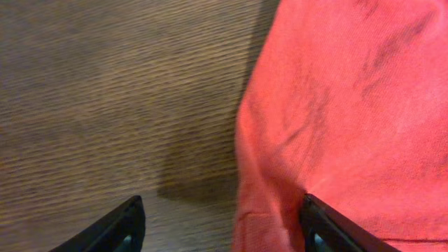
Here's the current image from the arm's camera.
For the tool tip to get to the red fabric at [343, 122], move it 5.4 cm right, 2.9 cm up and 2.1 cm forward.
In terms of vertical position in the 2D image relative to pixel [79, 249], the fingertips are further up.
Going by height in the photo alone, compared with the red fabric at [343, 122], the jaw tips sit lower.
